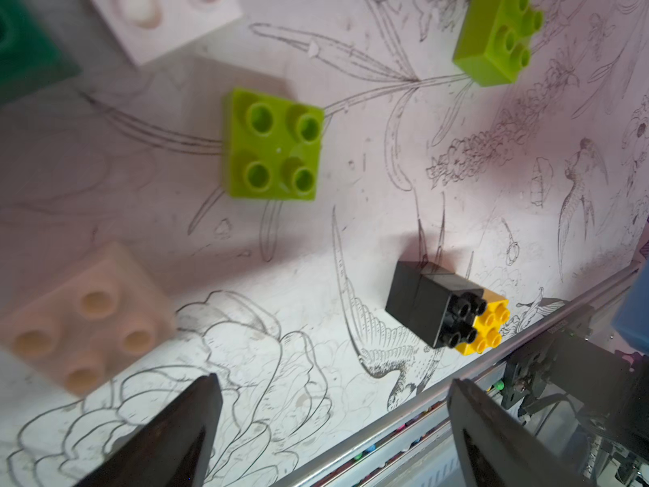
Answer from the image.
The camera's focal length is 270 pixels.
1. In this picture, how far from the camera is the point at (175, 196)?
Approximately 101 mm.
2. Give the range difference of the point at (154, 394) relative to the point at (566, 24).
Approximately -57 mm.
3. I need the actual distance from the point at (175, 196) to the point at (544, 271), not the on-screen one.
Approximately 335 mm.
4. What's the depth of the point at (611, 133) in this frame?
Approximately 258 mm.
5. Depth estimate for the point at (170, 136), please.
Approximately 95 mm.
